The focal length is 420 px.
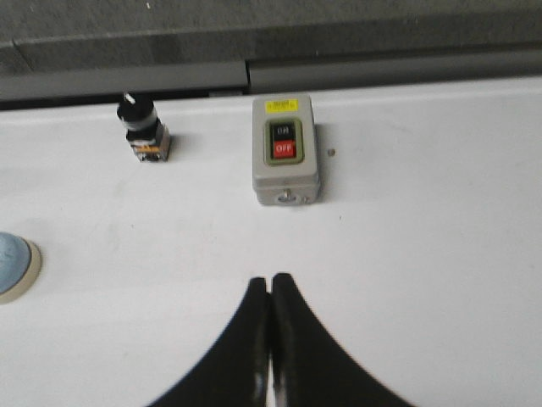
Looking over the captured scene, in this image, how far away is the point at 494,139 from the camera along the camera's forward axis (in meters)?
0.41

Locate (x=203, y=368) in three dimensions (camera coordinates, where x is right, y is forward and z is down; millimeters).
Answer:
(-11, 71, 29)

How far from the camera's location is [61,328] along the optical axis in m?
0.34

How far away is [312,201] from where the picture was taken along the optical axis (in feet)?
1.27

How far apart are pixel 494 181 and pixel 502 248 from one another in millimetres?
70

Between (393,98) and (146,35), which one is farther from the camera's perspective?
(393,98)

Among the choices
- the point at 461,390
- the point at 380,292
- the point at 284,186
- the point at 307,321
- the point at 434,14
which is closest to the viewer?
the point at 307,321

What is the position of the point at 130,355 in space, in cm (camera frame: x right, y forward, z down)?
(-10.7, 32.6, 12.6)

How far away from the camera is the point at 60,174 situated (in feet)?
1.42

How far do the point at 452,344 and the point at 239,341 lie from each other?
0.934ft

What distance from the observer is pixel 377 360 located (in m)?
0.31

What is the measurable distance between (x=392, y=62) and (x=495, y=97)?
0.12m

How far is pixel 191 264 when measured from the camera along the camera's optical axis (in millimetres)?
366

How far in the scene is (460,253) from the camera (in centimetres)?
35.2

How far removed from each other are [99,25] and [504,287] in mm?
432

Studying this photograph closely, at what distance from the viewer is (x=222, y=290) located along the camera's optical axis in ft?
1.15

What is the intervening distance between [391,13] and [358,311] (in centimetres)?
27.0

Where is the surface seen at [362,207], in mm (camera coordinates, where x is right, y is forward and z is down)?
(87, 383, 13)

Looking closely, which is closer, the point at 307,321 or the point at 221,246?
the point at 307,321

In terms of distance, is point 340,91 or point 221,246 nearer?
point 221,246

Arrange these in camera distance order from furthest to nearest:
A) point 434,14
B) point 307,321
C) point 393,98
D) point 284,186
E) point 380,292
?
point 393,98
point 434,14
point 284,186
point 380,292
point 307,321

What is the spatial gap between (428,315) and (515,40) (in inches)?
11.07

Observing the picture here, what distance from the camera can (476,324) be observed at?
31.8 centimetres
